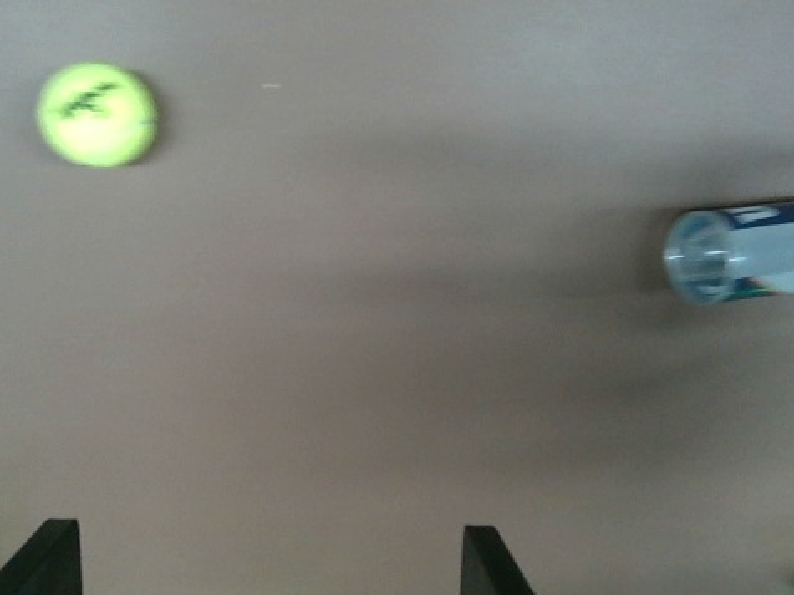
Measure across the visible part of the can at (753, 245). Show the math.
Actual size ~ 7.2 cm
Edge pixels: (749, 204), (758, 295)
Size in pixels = sqrt((758 - 749)**2 + (295 - 204)**2) = 91 px
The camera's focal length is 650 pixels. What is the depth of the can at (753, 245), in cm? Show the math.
Distance from the camera = focal length * actual size / size in pixels = 650 * 7.2 / 91 = 51.4 cm
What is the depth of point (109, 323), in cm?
51.8
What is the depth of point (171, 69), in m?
0.46
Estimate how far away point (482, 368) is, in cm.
57.0
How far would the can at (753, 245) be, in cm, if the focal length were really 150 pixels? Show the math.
Distance from the camera = focal length * actual size / size in pixels = 150 * 7.2 / 91 = 11.9 cm
